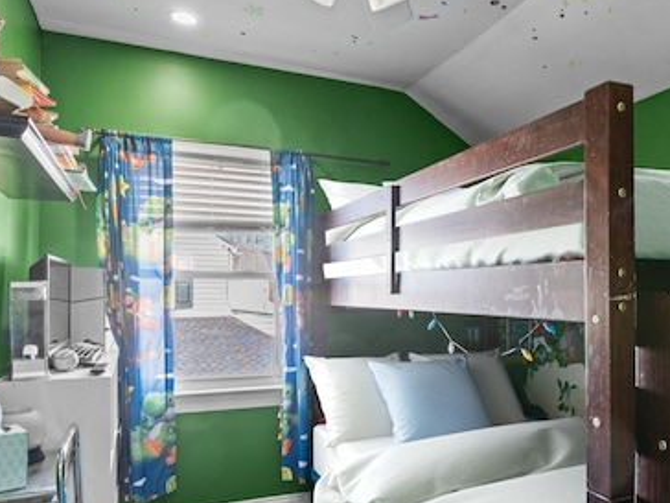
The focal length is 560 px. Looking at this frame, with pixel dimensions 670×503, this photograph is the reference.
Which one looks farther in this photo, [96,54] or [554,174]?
[96,54]

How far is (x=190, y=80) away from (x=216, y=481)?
2.19m

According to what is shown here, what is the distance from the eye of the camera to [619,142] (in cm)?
114

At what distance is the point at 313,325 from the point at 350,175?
93 cm

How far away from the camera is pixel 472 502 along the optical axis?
1.76 metres

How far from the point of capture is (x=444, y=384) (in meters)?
2.74

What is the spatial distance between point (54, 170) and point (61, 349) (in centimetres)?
66

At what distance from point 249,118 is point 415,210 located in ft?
5.29

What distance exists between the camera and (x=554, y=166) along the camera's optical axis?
1389mm

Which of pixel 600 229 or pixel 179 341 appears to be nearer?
pixel 600 229

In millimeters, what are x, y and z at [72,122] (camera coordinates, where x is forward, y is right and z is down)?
(3018, -1295, -632)

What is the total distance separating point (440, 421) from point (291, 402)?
3.05 feet

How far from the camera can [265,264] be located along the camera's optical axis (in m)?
3.33

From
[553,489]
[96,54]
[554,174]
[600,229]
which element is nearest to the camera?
[600,229]

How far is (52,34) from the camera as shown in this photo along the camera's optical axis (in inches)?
119

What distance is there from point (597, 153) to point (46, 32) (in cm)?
284

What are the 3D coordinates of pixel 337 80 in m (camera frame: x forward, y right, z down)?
(3.49, 0.03, -1.02)

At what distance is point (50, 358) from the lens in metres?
1.97

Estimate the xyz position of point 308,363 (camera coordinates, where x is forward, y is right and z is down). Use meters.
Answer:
(3.11, -0.14, 0.63)

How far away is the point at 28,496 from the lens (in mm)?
1422

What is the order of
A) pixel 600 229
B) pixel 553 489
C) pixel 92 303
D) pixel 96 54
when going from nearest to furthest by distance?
pixel 600 229
pixel 553 489
pixel 92 303
pixel 96 54

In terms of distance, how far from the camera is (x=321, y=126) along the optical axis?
3.42 m

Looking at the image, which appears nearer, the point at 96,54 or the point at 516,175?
the point at 516,175
